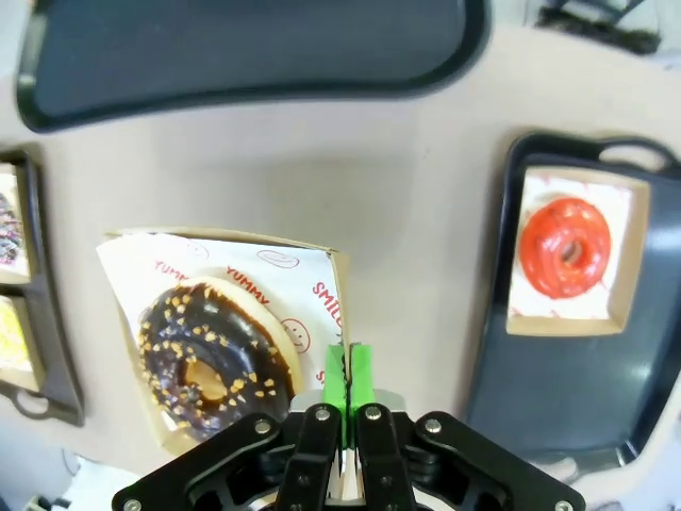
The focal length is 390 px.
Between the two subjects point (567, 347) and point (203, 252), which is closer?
point (203, 252)

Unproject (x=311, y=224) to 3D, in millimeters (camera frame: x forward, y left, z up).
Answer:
(343, 27, 36)

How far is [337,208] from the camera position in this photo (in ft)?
1.105

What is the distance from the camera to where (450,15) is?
0.912 feet

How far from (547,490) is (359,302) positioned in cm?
29.6

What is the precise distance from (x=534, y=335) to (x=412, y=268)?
0.145 m

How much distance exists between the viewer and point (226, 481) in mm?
85

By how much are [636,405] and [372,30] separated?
0.521 metres

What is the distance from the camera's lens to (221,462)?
0.278ft

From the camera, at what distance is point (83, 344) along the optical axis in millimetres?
412

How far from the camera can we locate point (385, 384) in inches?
15.13

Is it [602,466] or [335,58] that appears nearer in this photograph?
[335,58]

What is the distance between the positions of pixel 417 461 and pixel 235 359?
0.263 feet

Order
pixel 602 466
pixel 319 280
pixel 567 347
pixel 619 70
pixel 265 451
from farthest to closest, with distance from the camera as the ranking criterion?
pixel 602 466
pixel 567 347
pixel 619 70
pixel 319 280
pixel 265 451

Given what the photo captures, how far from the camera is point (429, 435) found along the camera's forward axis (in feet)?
0.310

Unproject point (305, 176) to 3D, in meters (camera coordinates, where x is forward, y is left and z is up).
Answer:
(0.331, 0.031, 0.077)

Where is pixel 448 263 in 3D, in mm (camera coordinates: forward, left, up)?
(342, -97, 1)

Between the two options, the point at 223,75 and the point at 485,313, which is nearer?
the point at 223,75

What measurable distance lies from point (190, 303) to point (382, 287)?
0.232 metres

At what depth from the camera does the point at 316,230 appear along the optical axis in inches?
13.55

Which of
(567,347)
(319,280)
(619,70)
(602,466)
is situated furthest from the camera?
(602,466)

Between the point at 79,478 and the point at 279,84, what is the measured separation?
31.71 inches

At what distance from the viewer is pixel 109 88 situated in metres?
0.320
